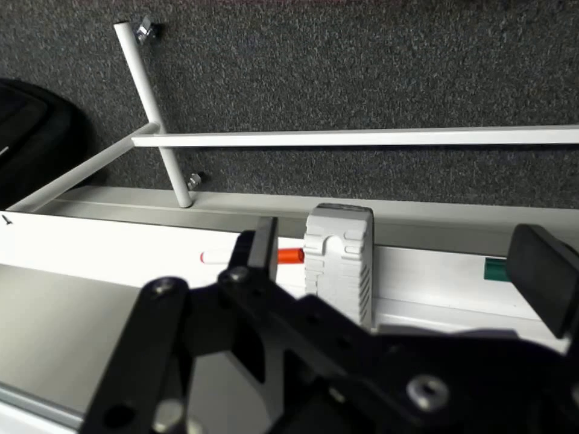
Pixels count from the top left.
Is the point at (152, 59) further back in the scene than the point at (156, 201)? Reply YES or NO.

NO

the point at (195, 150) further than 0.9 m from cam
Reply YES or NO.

YES

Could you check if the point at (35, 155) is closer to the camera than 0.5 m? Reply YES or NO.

NO

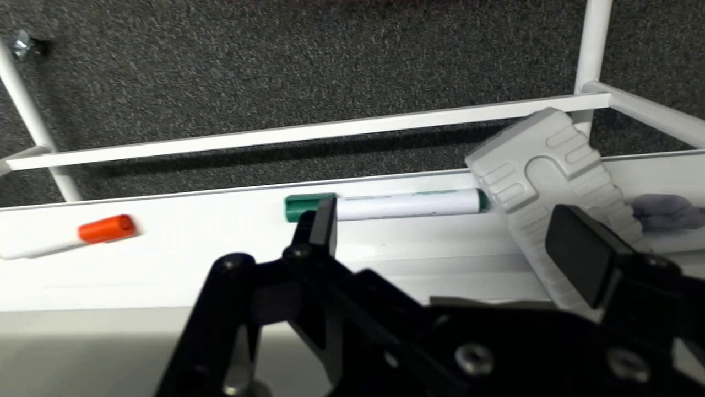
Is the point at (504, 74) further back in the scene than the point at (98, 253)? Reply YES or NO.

YES

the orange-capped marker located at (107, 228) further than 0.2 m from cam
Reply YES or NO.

YES

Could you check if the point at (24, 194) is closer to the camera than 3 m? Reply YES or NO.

YES

